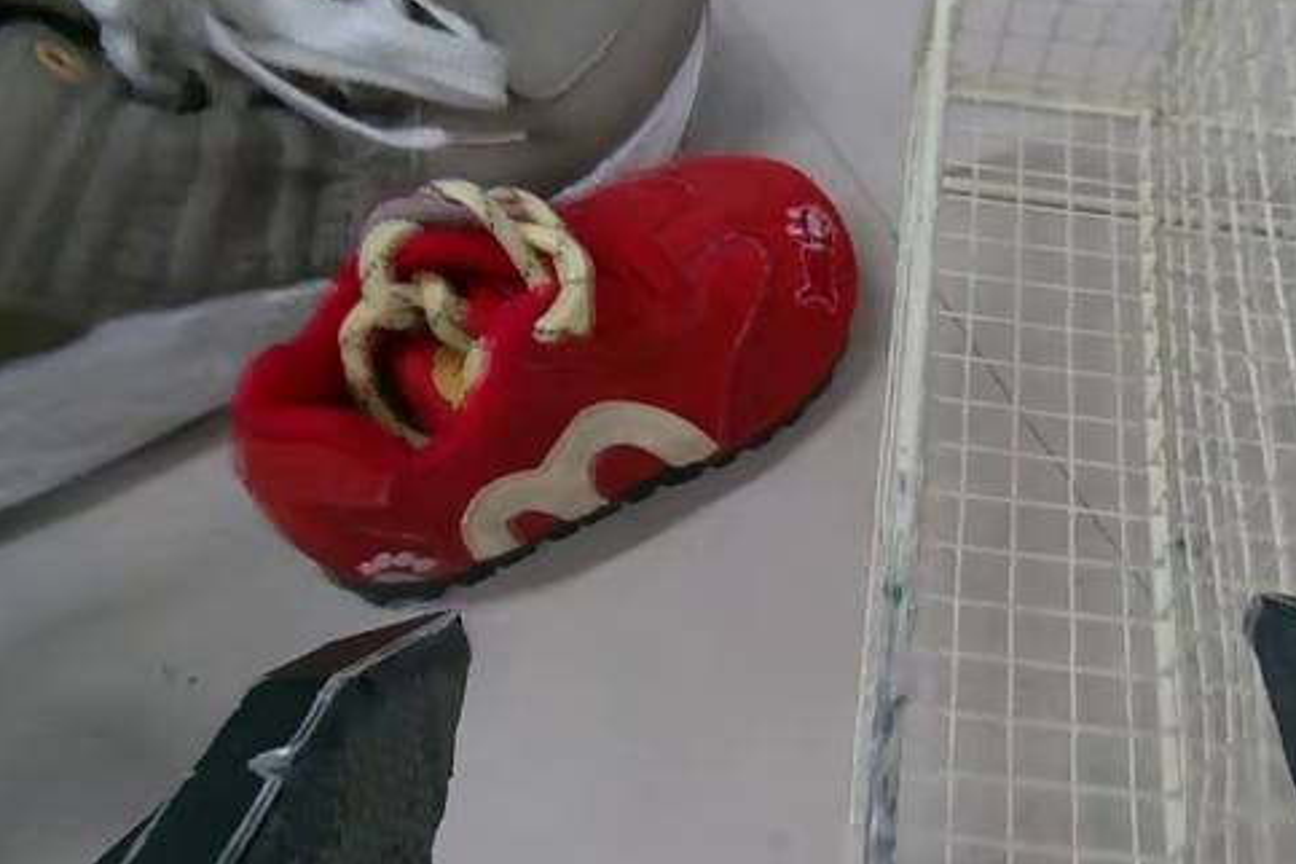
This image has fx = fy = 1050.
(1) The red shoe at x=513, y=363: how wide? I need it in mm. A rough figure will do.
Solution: 81 millimeters.
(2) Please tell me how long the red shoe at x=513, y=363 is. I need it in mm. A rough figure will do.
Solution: 155 millimeters.
